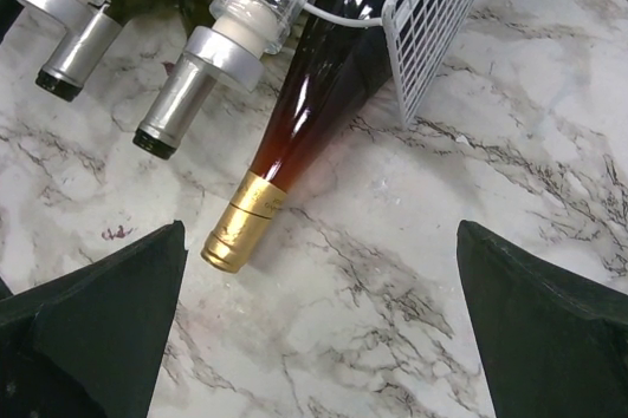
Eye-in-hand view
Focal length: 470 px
1. is the bottle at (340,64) within 20 mm of the gripper axis?
no
2. If the robot picked up the gold cap at (234,237), would it need to carry it left or right to reach the bottle?
right
3. Does forward motion of 100 mm put the gripper's fingertips on the near side of the point level with the gold cap at (234,237)?
no
4. With a forward move of 310 mm, do the fingertips end up beyond where they'd be level with the bottle?
yes
